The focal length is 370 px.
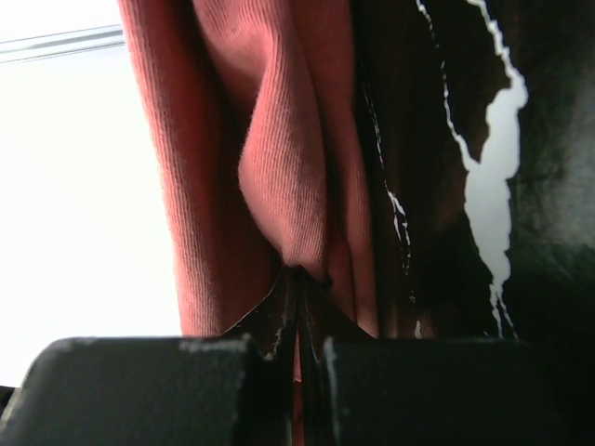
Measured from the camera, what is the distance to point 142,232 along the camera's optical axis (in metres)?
0.799

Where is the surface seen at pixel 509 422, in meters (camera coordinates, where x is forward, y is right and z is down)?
(0.030, 0.017, 0.016)

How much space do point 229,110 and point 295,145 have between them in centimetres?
3.3

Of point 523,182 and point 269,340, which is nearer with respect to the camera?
point 523,182

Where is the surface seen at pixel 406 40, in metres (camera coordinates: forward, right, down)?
(0.067, 0.020, -0.035)

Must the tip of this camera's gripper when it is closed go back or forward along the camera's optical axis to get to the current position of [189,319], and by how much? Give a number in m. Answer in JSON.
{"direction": "back", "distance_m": 0.036}

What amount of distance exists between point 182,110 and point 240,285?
0.186 feet

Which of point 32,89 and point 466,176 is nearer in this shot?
point 466,176

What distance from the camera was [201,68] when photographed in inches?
3.92

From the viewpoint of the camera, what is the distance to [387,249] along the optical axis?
10.5cm

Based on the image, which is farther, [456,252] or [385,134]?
[385,134]

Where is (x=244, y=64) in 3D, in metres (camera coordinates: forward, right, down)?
(0.098, -0.015, -0.044)

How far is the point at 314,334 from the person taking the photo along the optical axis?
0.081m

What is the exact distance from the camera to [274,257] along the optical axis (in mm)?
141

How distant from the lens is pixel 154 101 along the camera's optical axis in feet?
0.294

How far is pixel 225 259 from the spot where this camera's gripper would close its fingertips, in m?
0.044

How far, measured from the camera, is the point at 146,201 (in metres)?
0.789

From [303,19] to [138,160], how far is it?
2.538 feet

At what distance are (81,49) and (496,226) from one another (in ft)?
2.911

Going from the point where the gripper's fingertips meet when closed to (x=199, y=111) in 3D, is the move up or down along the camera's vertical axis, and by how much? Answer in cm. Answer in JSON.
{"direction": "up", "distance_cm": 5.1}

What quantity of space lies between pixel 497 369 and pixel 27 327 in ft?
3.325

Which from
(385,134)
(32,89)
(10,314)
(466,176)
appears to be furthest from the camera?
(10,314)

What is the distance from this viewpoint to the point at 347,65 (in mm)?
95

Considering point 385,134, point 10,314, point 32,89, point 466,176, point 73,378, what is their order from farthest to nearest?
point 10,314 → point 32,89 → point 385,134 → point 466,176 → point 73,378

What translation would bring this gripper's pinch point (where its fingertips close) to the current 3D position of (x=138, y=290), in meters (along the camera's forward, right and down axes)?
(0.669, -0.367, 0.124)

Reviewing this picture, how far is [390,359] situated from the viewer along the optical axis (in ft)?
0.109

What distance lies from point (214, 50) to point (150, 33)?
0.69 inches
